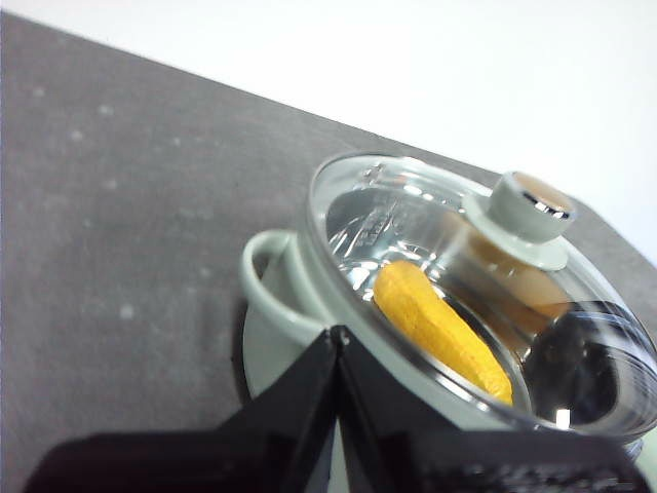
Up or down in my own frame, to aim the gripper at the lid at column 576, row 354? You'd move down.
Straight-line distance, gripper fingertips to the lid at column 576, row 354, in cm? Distance is 27.0 centimetres.
